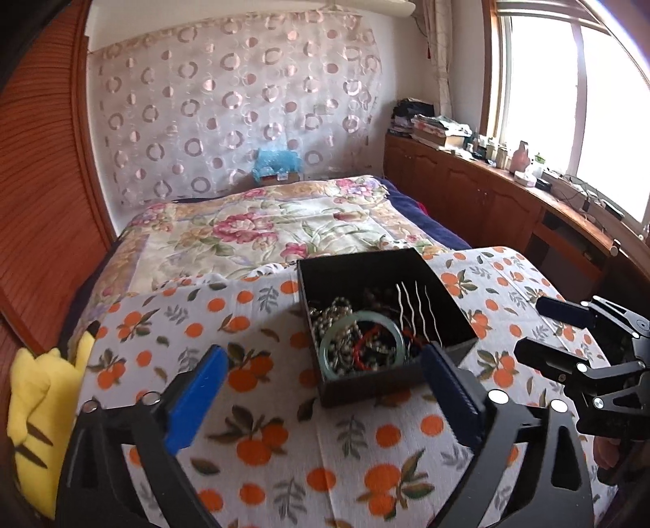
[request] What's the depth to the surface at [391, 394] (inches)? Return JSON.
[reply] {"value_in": 7.5}
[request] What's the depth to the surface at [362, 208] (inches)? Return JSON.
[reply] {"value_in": 44.9}
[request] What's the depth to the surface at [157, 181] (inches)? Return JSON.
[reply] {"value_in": 60.2}
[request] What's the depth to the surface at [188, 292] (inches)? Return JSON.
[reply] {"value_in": 10.9}
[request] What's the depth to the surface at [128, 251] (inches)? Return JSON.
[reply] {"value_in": 30.6}
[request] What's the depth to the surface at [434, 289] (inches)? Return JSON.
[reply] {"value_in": 8.8}
